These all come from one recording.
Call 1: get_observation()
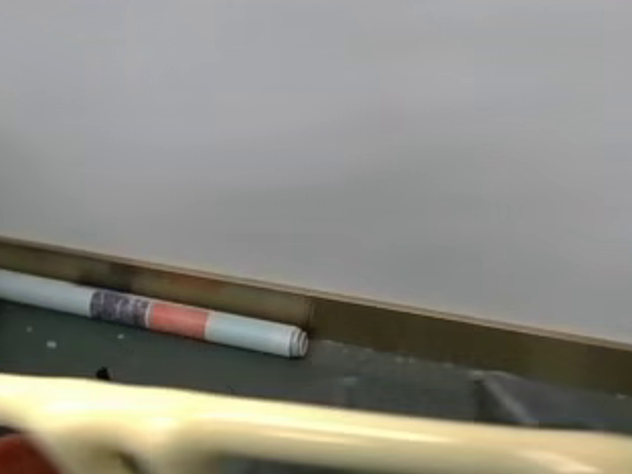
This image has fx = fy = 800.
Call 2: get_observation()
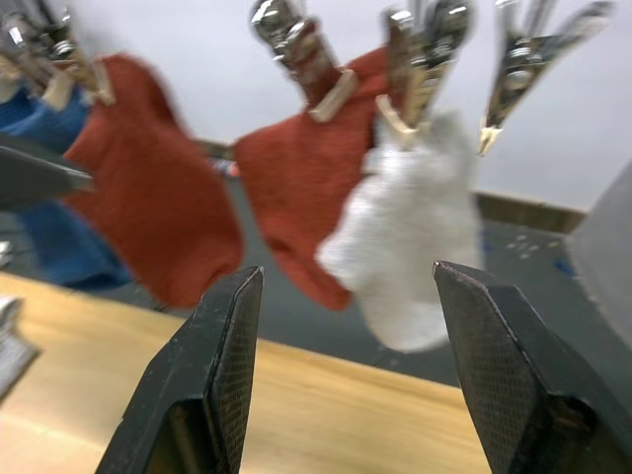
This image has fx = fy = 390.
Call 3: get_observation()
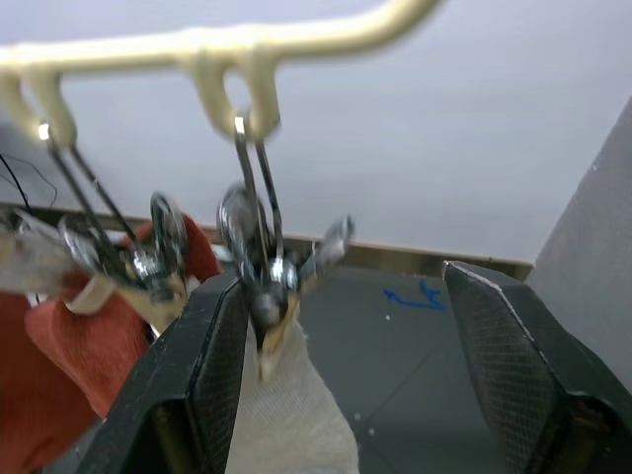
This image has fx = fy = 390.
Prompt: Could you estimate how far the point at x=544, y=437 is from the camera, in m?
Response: Maybe 0.063 meters.

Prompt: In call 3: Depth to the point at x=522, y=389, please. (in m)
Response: Approximately 0.068 meters.

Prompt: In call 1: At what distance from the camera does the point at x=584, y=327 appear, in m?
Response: It's about 0.976 meters away.

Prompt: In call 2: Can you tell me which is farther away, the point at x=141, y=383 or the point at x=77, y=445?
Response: The point at x=77, y=445 lies farther out.

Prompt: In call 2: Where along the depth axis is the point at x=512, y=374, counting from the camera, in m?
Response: Around 0.064 meters.

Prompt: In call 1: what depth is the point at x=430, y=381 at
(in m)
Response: 1.046 meters.

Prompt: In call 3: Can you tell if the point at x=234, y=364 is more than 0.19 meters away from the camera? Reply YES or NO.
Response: NO.

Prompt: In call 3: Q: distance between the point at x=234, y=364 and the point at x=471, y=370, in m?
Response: I get 0.056 meters.

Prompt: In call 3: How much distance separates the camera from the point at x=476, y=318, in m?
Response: 0.087 meters or so.

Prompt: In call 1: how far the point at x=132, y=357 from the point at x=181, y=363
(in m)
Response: It's about 0.072 meters.

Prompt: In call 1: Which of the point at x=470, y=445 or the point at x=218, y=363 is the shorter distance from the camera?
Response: The point at x=470, y=445, it seems.

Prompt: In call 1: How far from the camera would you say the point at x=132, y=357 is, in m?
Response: Depth: 1.101 meters.

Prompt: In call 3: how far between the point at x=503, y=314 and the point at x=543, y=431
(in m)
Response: About 0.020 meters, straight-line.

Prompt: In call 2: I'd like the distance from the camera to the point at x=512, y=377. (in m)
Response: About 0.065 meters from the camera.

